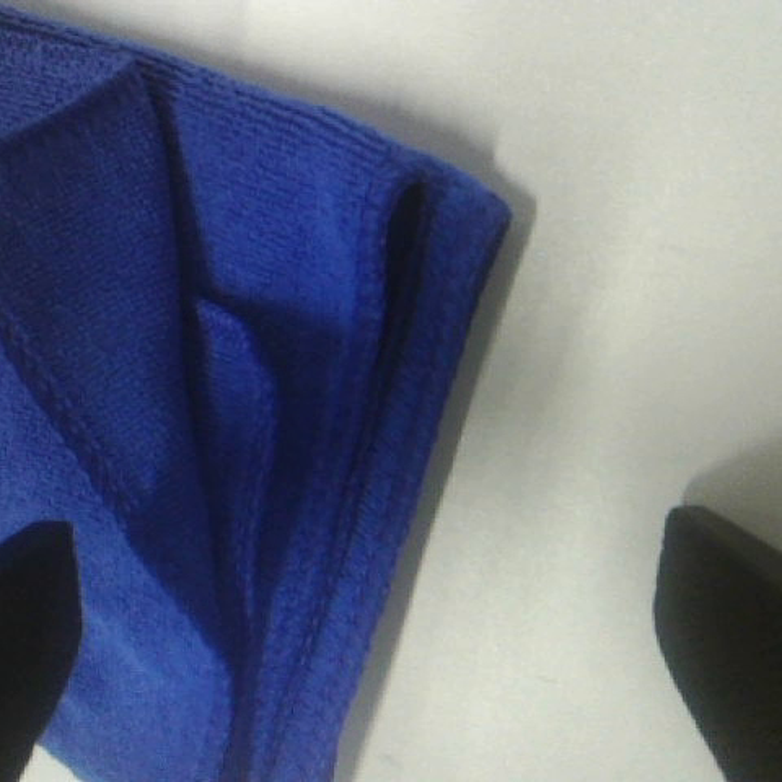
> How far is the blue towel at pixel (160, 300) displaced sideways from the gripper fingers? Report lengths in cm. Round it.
Roughly 4 cm left for the blue towel at pixel (160, 300).
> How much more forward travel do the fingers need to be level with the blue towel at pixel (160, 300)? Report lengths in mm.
40 mm or so.
